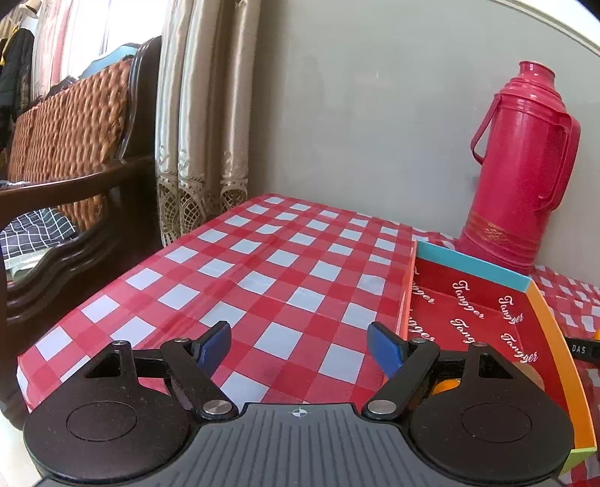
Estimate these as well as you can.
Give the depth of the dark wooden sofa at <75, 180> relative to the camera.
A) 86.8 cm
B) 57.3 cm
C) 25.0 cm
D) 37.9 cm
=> D) 37.9 cm
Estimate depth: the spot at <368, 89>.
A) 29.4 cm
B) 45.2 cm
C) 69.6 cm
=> B) 45.2 cm
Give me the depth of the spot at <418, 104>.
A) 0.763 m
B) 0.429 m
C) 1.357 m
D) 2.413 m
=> B) 0.429 m
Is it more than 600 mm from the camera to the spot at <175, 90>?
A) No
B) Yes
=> A) No
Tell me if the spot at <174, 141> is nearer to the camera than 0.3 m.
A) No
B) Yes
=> A) No
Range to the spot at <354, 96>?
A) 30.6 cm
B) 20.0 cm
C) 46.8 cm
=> C) 46.8 cm
